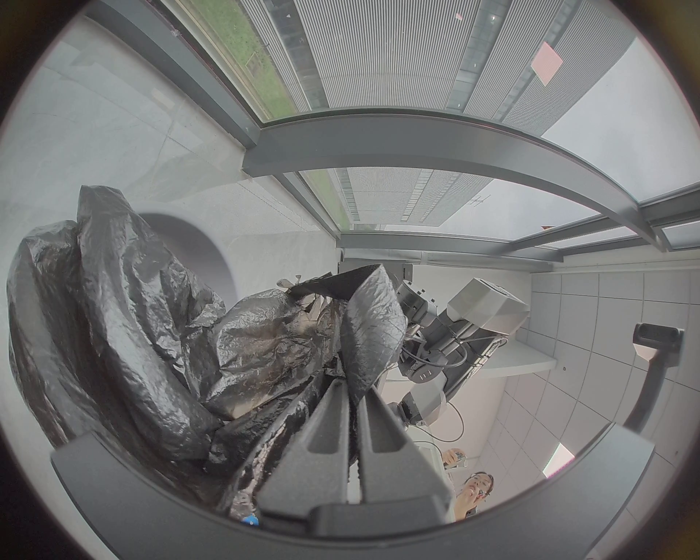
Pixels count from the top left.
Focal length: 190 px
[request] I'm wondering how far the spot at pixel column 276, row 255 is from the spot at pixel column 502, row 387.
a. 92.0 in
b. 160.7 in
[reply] b
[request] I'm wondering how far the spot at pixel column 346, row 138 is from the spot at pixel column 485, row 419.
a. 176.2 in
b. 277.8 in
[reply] a
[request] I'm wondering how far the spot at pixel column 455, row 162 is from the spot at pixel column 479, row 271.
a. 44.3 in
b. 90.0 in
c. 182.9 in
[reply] b
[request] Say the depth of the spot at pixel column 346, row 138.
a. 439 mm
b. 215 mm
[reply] a
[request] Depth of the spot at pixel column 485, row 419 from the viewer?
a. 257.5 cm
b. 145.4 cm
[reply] a
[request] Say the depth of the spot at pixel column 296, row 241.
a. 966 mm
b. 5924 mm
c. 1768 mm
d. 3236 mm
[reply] a
